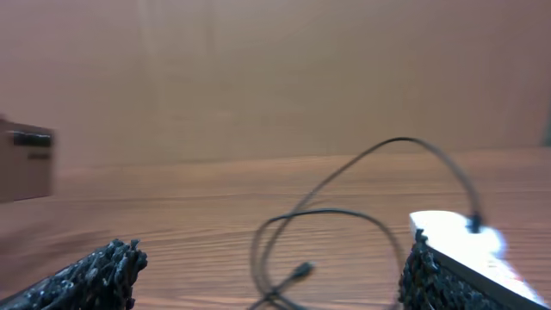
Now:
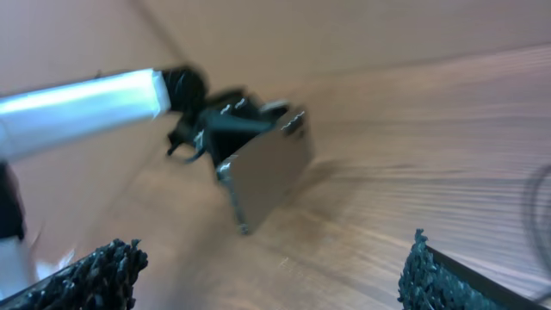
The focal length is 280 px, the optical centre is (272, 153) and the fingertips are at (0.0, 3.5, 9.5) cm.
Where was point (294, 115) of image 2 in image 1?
[33, 132]
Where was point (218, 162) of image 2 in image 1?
out of view
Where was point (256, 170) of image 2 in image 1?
out of view
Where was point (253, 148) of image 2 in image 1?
out of view
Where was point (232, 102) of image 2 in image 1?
out of view
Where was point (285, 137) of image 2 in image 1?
[13, 145]
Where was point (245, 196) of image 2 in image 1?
out of view
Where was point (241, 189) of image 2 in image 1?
out of view
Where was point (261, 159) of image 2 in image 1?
out of view
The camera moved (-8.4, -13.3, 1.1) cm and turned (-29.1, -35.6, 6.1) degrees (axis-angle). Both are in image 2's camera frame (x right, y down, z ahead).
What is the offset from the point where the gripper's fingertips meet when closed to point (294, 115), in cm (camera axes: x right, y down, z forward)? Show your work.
In image 1: (33, 132)
Lens distortion: small
Without the rotation = (33, 132) rotated by (29.1, 35.6, -6.1) degrees = (228, 9)
Disparity in y = 9 - 115 = -106 px
Pixels from centre = 9 - 153 = -144 px
Depth = (focal length * move down - pixels from centre * move ahead) / disparity = (280 * (-13.3) - (-144) * 1.1) / (-106) = (-3724 - (-158.4)) / (-106) = -3565.6 / (-106) = 33.6 cm
Right of the camera = (x - centre x) * depth / focal length = (294 - 272) * 33.6 / 280 = 2.6 cm
Down from the camera = (y - centre y) * depth / focal length = (115 - 153) * 33.6 / 280 = -4.6 cm
Offset = (right, down, depth) - fingertips = (2.6, -4.6, 33.6) - (0.0, 3.5, 9.5) = (2.6, -8.1, 24.1) cm
Would the fingertips close on that exact spot? no
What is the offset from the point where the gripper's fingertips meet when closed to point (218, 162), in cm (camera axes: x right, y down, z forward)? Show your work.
In image 1: out of view, so can't triangulate
Estimated depth: about 34.6 cm
Right of the camera = (x - centre x) * depth / focal length = (218 - 272) * 34.6 / 280 = -6.7 cm
Down from the camera = (y - centre y) * depth / focal length = (162 - 153) * 34.6 / 280 = 1.1 cm
Offset = (right, down, depth) - fingertips = (-6.7, 1.1, 34.6) - (0.0, 3.5, 9.5) = (-6.7, -2.4, 25.1) cm
Would the fingertips close on that exact spot? no
